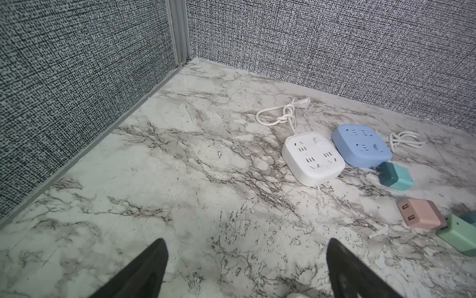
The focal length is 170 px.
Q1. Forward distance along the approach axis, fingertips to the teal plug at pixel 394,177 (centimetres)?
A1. 19.5 cm.

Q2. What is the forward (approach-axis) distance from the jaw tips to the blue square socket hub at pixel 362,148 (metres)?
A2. 0.246 m.

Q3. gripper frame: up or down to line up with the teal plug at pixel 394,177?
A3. Down.

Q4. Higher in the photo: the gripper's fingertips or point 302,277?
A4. The gripper's fingertips.

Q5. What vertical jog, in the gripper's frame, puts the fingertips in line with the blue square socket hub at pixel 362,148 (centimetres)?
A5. Down: 5.8 cm.

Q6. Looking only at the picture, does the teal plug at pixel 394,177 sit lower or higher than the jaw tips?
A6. Higher.

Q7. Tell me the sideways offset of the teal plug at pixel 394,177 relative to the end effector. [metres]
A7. Right: 0.282 m.

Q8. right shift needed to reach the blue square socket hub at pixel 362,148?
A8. Yes.

